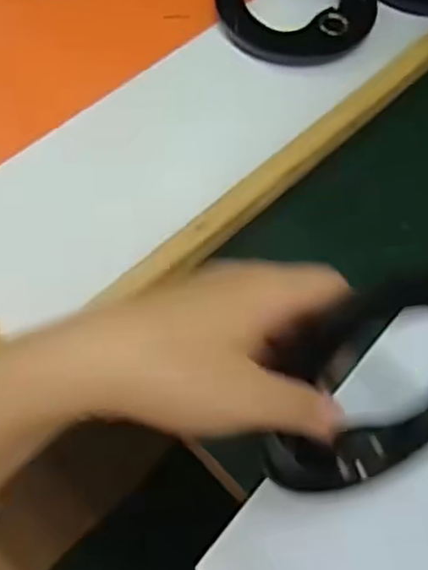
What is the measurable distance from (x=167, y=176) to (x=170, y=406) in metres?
0.272

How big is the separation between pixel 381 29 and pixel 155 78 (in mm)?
195

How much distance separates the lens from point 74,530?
0.816 m

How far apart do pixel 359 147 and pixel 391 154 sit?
2.4cm

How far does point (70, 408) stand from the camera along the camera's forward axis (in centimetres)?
24.6

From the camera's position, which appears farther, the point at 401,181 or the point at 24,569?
the point at 24,569

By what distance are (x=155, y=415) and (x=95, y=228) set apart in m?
0.264

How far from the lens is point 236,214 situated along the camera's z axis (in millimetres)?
427

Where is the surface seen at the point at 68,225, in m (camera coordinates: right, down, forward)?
(-0.105, -0.043, 0.488)

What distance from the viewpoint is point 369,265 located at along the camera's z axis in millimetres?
458

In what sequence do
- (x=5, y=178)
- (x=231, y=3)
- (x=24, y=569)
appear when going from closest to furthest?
1. (x=5, y=178)
2. (x=231, y=3)
3. (x=24, y=569)

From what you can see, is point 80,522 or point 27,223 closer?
point 27,223

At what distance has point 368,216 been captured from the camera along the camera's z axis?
18.51 inches

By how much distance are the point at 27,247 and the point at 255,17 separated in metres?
0.263

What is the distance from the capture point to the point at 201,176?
494mm

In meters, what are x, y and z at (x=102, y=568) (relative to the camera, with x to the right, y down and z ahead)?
(-0.160, 0.408, 0.992)

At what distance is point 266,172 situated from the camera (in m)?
0.442

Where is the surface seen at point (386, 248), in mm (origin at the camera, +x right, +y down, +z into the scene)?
(117, -25, 462)

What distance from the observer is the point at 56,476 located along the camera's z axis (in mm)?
836

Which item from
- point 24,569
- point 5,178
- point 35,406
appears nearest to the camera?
point 35,406

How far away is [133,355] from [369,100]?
0.300 metres

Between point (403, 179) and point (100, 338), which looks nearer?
point (100, 338)

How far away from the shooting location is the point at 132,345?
0.839 ft
